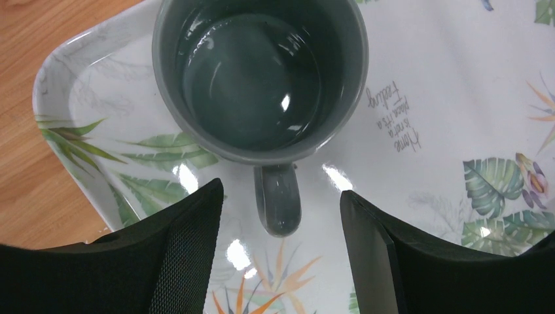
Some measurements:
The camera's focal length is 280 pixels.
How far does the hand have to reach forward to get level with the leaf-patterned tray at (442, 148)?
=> Approximately 0.076 meters
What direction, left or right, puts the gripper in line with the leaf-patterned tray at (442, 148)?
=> Right
